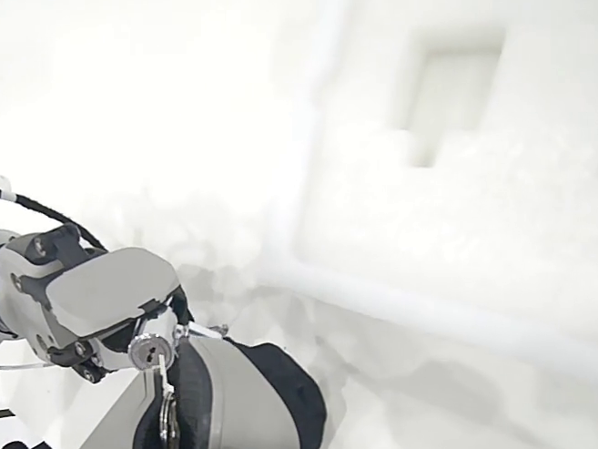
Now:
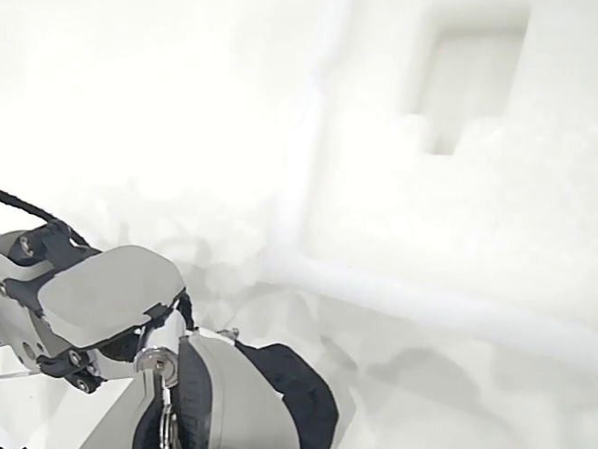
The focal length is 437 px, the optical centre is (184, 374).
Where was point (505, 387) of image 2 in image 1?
[486, 388]
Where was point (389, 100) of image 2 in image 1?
[375, 116]
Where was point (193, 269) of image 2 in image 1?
[200, 271]
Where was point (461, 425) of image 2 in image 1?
[444, 425]
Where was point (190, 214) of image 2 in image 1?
[199, 220]
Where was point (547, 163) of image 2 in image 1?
[519, 175]
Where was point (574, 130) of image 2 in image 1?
[545, 144]
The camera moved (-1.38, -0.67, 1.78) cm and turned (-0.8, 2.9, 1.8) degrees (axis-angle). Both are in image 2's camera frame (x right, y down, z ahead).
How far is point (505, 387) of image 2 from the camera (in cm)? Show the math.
Match in image 1: (486, 388)
Lens distortion: too large to triangulate
Estimated depth: about 20.7 cm
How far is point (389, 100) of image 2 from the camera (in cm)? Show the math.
Match in image 1: (375, 116)
Lens distortion: too large to triangulate
Estimated depth: about 18.6 cm
